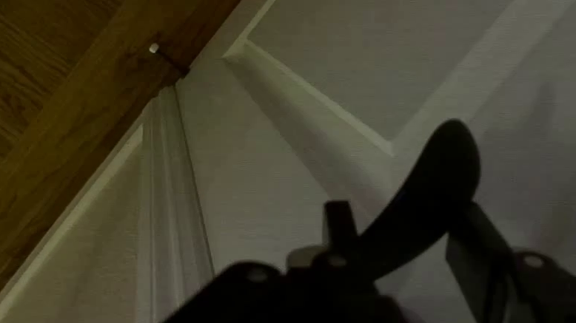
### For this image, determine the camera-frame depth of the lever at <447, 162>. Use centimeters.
15.9 centimetres.

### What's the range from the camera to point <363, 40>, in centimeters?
It's 44.7 centimetres away.

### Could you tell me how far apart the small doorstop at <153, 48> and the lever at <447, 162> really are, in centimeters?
~90.9 centimetres

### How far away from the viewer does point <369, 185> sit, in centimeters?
That's 31.0 centimetres.

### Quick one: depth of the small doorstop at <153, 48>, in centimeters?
The small doorstop at <153, 48> sits about 99.8 centimetres away.

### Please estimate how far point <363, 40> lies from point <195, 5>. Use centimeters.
Roughly 65.6 centimetres.

